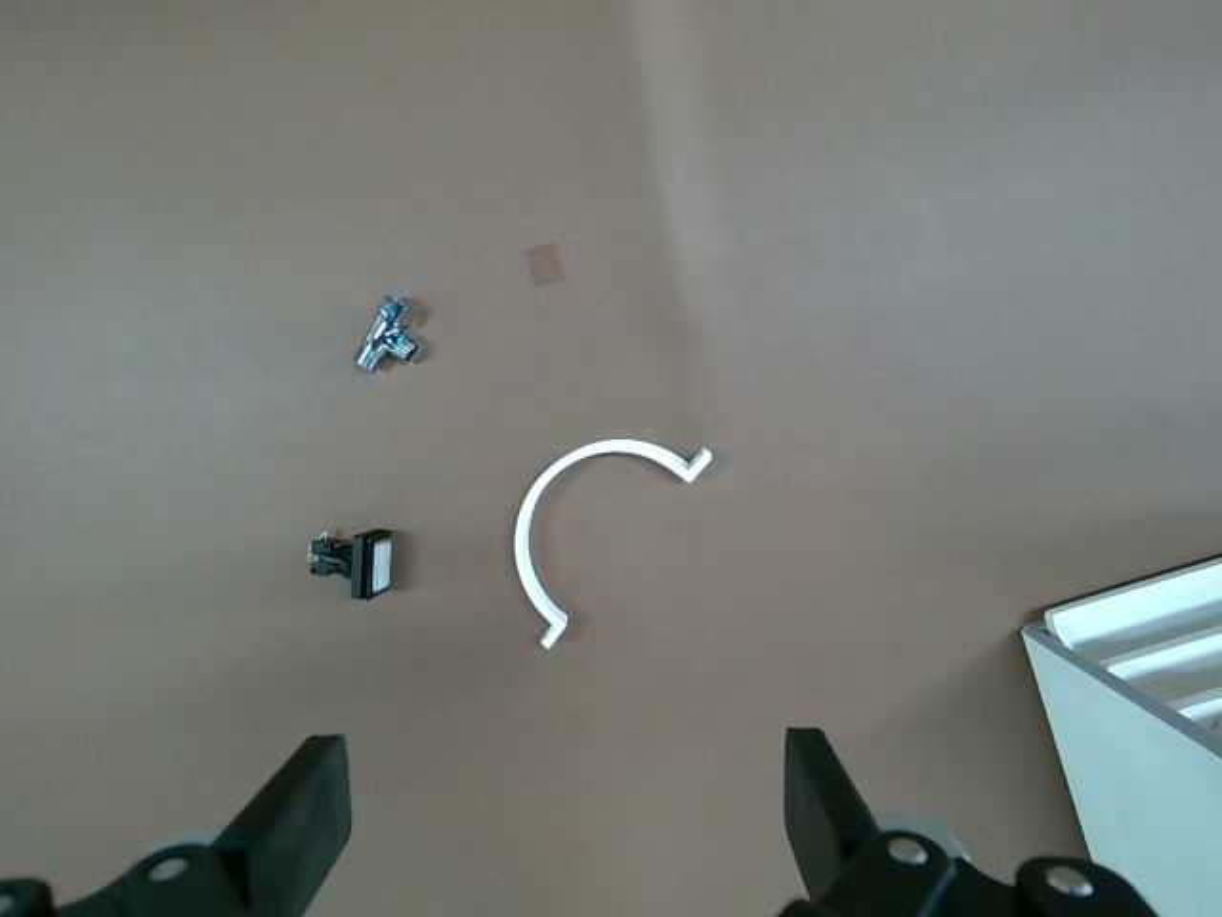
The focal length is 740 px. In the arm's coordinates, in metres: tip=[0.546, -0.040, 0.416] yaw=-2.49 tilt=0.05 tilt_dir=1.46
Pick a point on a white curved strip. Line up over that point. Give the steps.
White curved strip: at (613, 447)
Going straight down, the gripper lands at: (624, 477)
Offset right in the picture ~ -0.008 m
Offset up in the picture ~ 0.024 m
Picture right, in the arm's axes = (cos(yaw), sin(yaw)) = (cos(-2.49), sin(-2.49)) = (-0.795, -0.606)
Picture up, in the arm's axes = (-sin(yaw), cos(yaw)) = (0.606, -0.795)
Move = offset right * picture right + offset up * picture up = -0.008 * (-0.795, -0.606) + 0.024 * (0.606, -0.795) = (0.021, -0.014) m
New position = tip + move = (0.546, -0.040) + (0.021, -0.014) = (0.567, -0.054) m
Distance to move = sqrt(0.021**2 + (-0.014)**2) = 0.025 m
Lined up before moving (within 0.02 m)? 0.025 >= 0.02, so no
